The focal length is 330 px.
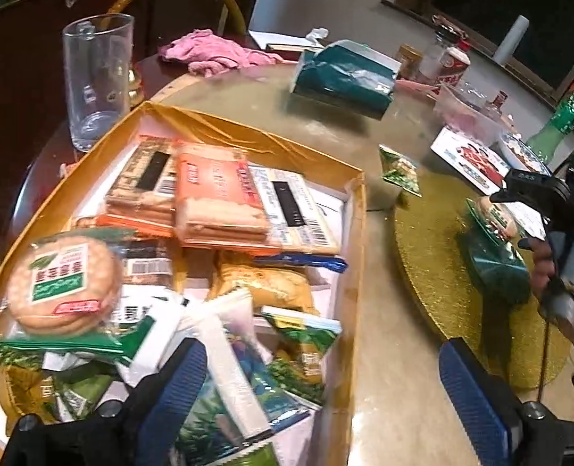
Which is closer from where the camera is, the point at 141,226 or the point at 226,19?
the point at 141,226

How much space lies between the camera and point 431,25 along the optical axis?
121.7 centimetres

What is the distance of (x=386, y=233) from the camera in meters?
0.362

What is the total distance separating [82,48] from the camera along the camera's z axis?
9.41 inches

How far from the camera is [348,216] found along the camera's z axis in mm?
289

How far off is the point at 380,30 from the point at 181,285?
5.470ft

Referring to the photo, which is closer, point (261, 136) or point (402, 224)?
point (261, 136)

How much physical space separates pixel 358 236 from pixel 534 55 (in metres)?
1.628

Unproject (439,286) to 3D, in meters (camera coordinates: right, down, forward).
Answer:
(0.155, 0.054, 0.305)

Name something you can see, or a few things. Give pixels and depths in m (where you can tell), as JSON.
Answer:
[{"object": "round cracker pack", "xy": [61, 282], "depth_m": 0.145}, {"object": "small green packet", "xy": [400, 171], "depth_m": 0.356}, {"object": "gold-lined box", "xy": [351, 277], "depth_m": 0.230}, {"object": "pink cloth", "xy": [213, 53], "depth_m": 0.492}, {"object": "teal tissue box", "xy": [346, 80], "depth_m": 0.424}, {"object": "tall glass", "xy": [97, 80]}]

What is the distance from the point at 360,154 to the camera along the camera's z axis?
1.474 ft

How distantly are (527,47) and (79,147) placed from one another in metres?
1.753

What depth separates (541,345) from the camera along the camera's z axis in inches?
11.52

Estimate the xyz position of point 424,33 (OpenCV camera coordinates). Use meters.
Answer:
(0.631, -0.988, 1.277)

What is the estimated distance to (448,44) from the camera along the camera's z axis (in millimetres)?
634

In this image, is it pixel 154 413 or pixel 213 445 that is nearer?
pixel 154 413

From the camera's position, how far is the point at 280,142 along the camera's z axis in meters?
0.294

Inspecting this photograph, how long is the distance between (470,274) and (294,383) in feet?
0.860
